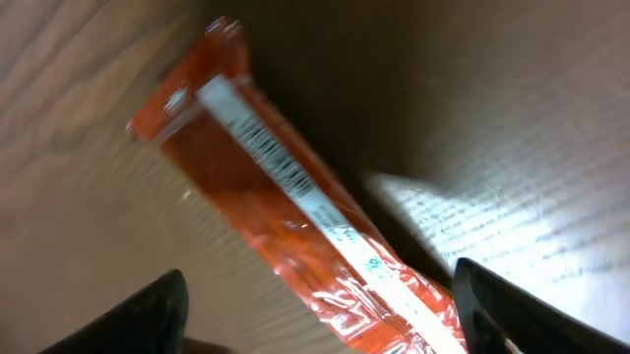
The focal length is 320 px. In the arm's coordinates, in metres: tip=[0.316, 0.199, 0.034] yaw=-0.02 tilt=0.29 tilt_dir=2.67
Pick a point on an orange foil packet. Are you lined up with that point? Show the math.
Orange foil packet: at (218, 127)
Spot straight below the gripper: (328, 253)
Gap right in the picture ≈ -0.039 m
Gap up in the picture ≈ 0.044 m
Picture right, in the arm's axes = (cos(yaw), sin(yaw)) = (cos(-0.02), sin(-0.02)) = (1.000, -0.020)
Picture up, in the arm's axes = (-sin(yaw), cos(yaw)) = (0.020, 1.000)
Move = gap right · picture right + gap up · picture up = -0.039 · (1.000, -0.020) + 0.044 · (0.020, 1.000) = (-0.038, 0.045) m
New position = tip + move = (0.316, 0.199) + (-0.038, 0.045) = (0.278, 0.244) m
Distance to move = √((-0.038)² + 0.045²) = 0.059 m
Lined up (within 0.02 m)? 0.059 ≥ 0.02, so no
